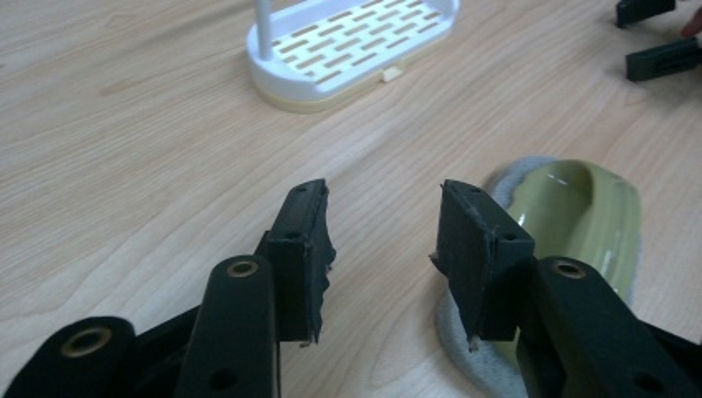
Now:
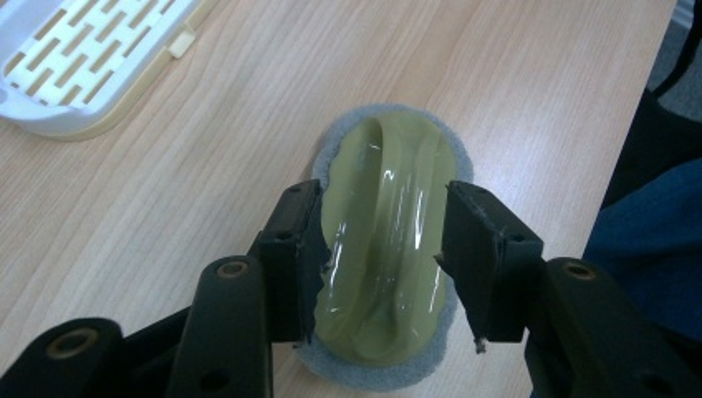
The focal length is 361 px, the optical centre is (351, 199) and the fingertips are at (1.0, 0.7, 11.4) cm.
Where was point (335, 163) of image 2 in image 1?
[520, 188]
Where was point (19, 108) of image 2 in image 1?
[276, 68]
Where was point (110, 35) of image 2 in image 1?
[345, 49]
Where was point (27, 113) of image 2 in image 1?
[281, 73]
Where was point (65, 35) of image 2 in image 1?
[313, 40]
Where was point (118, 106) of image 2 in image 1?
[335, 96]
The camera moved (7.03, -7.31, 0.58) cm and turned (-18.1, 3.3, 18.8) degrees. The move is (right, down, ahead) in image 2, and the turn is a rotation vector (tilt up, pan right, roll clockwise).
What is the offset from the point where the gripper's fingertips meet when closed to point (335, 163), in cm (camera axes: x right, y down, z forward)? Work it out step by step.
In image 1: (520, 188)
Lens distortion: small
With the camera's turn undone = (520, 188) rotated by (18.1, -3.3, -18.8) degrees = (476, 17)
Parallax in y = 17 − 163 = -146 px
Pixels from centre = 17 − 199 = -182 px
Depth = (focal length × move down − pixels from centre × move ahead) / parallax = (361 × (-7.31) − (-182) × 0.58) / (-146) = (-2638.91 − (-105.56)) / (-146) = -2533.35 / (-146) = 17.4 cm
Right of the camera = (x − centre x) × depth / focal length = (335 − 351) × 17.4 / 361 = -0.8 cm
Down from the camera = (y − centre y) × depth / focal length = (163 − 199) × 17.4 / 361 = -1.7 cm
From the fingertips = (right, down, depth) − fingertips = (-0.8, -1.7, 17.4) − (1.0, 0.7, 11.4) = (-1.8, -2.4, 6.0) cm
Between the fingers? no
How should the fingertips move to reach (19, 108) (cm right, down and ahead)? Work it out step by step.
In image 1: (276, 68)
Lens distortion: small
With the camera's turn undone = (276, 68) rotated by (18.1, -3.3, -18.8) degrees = (172, -41)
Parallax in x = 172 − 19 = 153 px
Pixels from centre = 172 − 351 = -179 px
Depth = (focal length × move right − pixels from centre × move ahead) / parallax = (361 × 7.03 − (-179) × 0.58) / 153 = (2537.83 − (-103.82)) / 153 = 2641.65 / 153 = 17.3 cm
Right of the camera ≈ -16.1 cm
Down from the camera ≈ -4.4 cm
From the fingertips = (right, down, depth) − fingertips = (-16.1, -4.4, 17.3) − (1.0, 0.7, 11.4) = (-17.1, -5.1, 5.9) cm
Between the fingers? no
